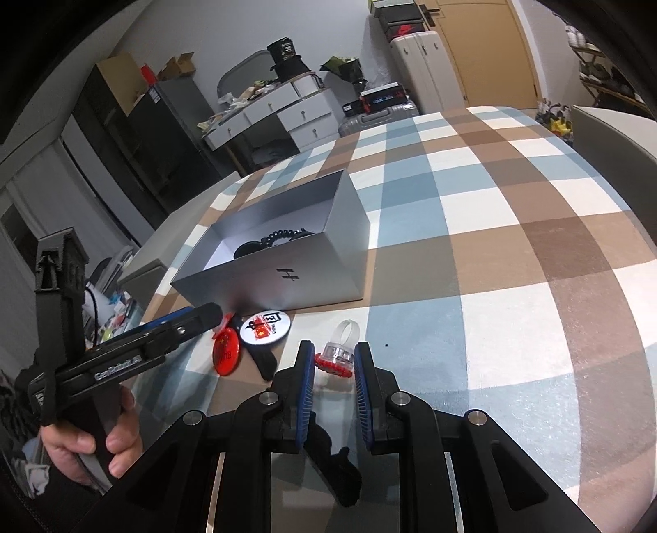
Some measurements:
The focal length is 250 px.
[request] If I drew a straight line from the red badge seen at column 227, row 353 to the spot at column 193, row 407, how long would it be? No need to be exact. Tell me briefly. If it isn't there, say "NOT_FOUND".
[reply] Estimated: 7 centimeters.
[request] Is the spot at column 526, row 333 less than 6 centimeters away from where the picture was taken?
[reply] no
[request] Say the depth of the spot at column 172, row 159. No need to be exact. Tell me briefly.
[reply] Looks like 165 centimeters.
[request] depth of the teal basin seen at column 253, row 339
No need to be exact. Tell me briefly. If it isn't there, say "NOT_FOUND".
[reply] NOT_FOUND
